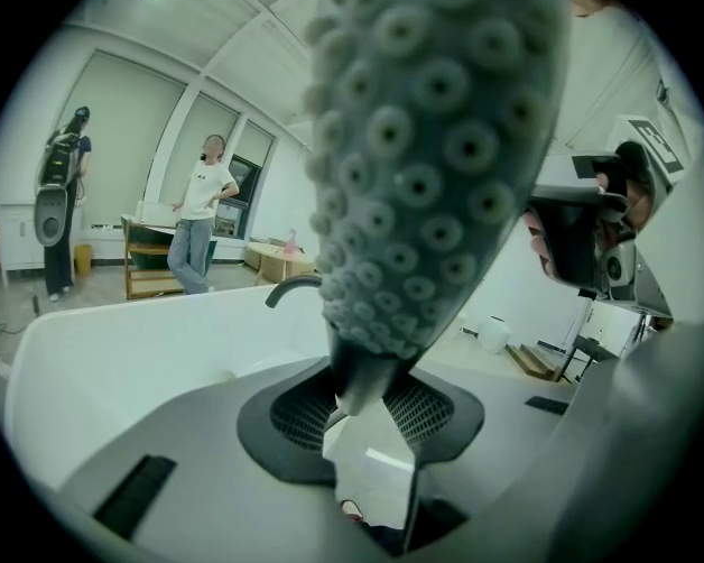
Input: In terms of distance from the camera, by what margin does the surface at (455,331) exceed the person at (201,217)? Tell me briefly.
Output: 1.35 m more distance.
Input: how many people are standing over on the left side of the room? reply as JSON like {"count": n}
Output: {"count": 2}
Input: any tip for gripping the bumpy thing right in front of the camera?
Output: Close the jaws gently around its narrow lower end and avoid squashing the raised bumps.
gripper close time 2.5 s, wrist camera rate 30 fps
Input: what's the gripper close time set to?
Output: The gripper close time is 2.5 s.
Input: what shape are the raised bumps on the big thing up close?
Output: Round, with dark dimpled centres
